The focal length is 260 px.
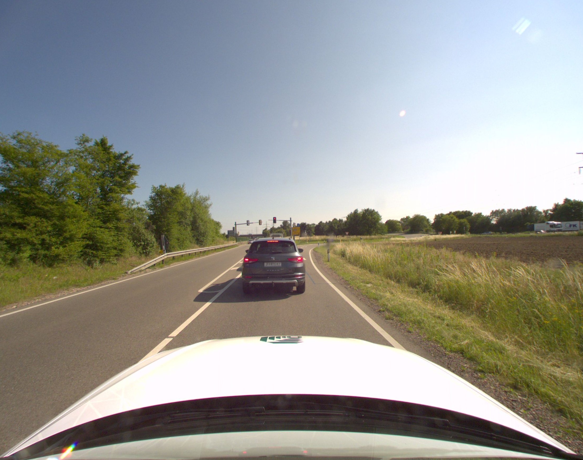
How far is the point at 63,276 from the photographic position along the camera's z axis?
990 centimetres

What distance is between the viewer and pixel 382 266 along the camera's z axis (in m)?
11.8

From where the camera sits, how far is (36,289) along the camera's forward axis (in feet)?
24.8

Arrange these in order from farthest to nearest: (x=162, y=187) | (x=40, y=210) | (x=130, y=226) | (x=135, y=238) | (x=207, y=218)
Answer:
(x=207, y=218) → (x=162, y=187) → (x=135, y=238) → (x=130, y=226) → (x=40, y=210)

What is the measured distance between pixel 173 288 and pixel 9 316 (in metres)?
3.71

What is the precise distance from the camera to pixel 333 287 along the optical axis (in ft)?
26.6

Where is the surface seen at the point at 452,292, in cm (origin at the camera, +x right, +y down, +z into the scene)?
(413, 161, 680)

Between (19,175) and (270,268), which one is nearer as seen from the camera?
(270,268)

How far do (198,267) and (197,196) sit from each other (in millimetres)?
25877

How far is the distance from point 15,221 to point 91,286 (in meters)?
4.73

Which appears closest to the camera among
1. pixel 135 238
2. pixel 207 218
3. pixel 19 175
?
pixel 19 175

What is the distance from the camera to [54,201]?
10.5 m

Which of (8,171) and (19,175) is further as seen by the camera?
(8,171)

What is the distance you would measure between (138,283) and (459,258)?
1155cm

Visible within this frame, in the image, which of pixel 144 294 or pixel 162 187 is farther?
pixel 162 187

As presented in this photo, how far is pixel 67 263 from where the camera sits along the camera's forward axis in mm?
11485

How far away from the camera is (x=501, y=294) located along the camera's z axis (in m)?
5.56

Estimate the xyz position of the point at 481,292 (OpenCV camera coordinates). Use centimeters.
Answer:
(436, 143, 612)

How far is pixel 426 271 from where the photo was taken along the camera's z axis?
8.81 meters

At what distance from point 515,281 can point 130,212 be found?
2127cm

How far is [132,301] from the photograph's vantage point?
6224mm

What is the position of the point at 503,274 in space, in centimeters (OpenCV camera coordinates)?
(569, 121, 723)

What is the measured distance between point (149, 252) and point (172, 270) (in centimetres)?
795
